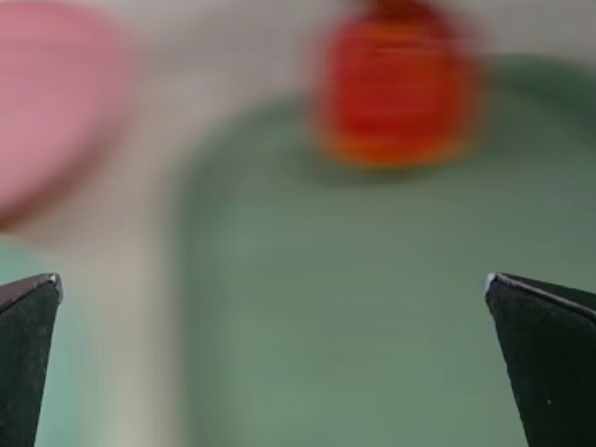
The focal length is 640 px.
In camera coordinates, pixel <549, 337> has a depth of 0.09 m.
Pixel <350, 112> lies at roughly 0.24 m from the camera.
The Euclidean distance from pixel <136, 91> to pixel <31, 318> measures 0.26 m.
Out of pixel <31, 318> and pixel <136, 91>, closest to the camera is pixel <31, 318>.
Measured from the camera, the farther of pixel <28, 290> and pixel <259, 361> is pixel <259, 361>.
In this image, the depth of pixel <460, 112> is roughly 0.24 m.
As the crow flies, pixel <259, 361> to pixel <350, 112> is 0.09 m.
